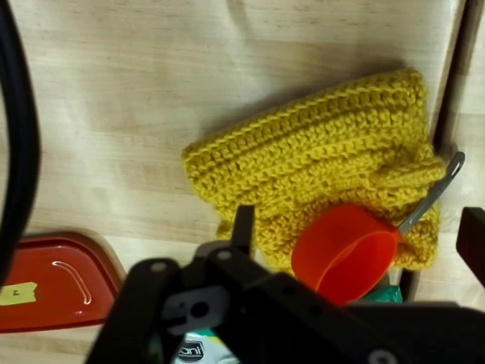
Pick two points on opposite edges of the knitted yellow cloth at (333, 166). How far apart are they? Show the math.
Physical size ≈ 15.3 cm
Edge pixels: (221, 217), (426, 126)
Size in the image = √((426 − 221)² + (217 − 126)²) = 224 px
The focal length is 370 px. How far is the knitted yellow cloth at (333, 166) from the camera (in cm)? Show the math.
Distance from the camera = focal length × physical size / size in the image = 370 × 15.3 / 224 = 25.3 cm
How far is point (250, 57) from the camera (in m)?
0.270
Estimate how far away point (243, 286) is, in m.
0.098
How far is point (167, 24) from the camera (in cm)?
26.5
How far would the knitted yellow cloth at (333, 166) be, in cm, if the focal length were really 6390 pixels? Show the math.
Distance from the camera = focal length × physical size / size in the image = 6390 × 15.3 / 224 = 436.5 cm
